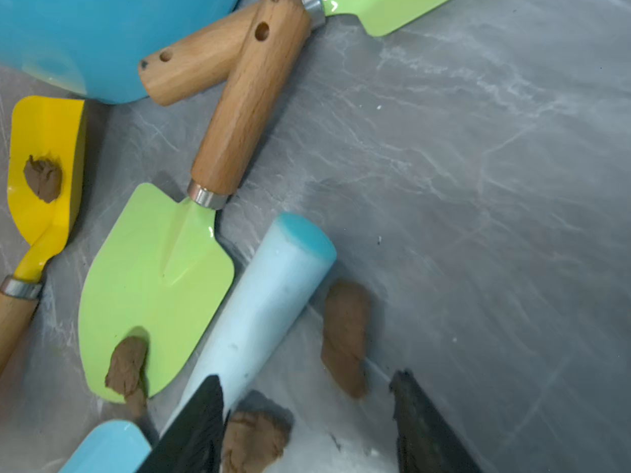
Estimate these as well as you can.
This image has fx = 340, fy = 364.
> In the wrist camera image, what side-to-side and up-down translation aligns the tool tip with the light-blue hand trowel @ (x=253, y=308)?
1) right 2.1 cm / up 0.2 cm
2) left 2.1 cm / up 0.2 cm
2) left 2.1 cm / up 0.2 cm
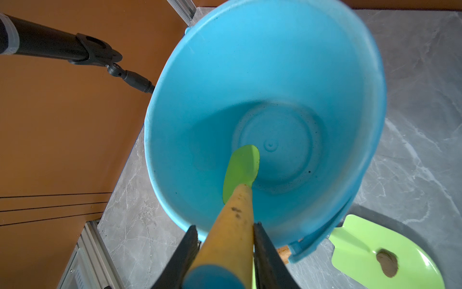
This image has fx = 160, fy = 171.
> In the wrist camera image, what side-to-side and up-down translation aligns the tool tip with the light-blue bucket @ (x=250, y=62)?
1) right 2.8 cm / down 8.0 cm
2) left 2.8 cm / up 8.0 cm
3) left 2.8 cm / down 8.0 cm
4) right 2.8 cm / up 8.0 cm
4) right 2.8 cm / up 8.0 cm
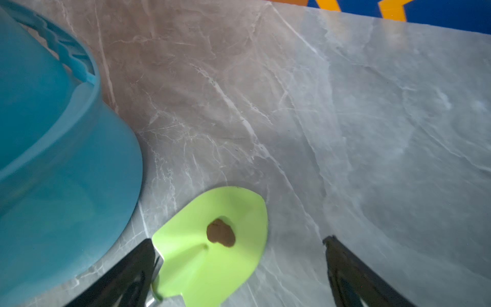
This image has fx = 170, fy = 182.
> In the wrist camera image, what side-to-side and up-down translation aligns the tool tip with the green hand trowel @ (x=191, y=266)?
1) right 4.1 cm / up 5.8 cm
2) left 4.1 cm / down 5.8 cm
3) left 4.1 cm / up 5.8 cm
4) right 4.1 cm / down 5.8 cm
2) left 4.1 cm / down 5.8 cm
